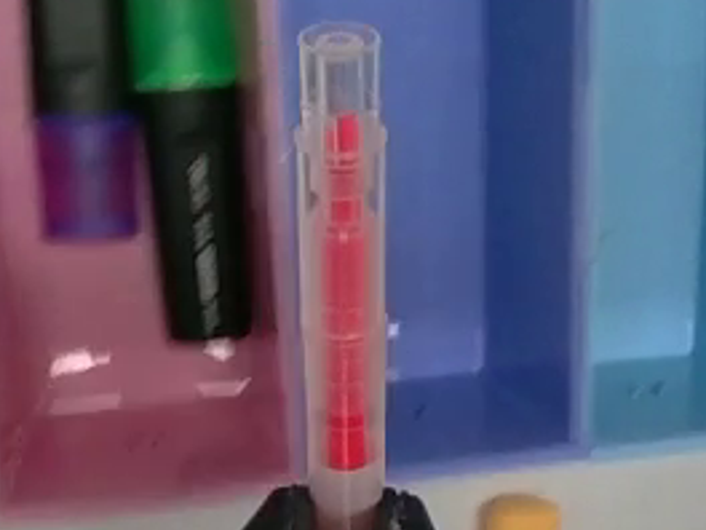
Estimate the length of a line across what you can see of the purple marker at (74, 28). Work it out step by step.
True size ≈ 2.3 cm
Edges: (30, 32), (121, 25)
Size in the image = √((121 - 30)² + (32 - 25)²) = 91 px
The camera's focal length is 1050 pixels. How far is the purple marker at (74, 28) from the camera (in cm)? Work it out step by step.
Depth = focal length × true size / size in the image = 1050 × 2.3 / 91 = 26.5 cm
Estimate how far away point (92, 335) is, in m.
0.307
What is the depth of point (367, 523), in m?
0.133
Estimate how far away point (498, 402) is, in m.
0.307
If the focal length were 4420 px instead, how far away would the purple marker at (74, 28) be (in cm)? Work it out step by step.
Depth = focal length × true size / size in the image = 4420 × 2.3 / 91 = 111.7 cm
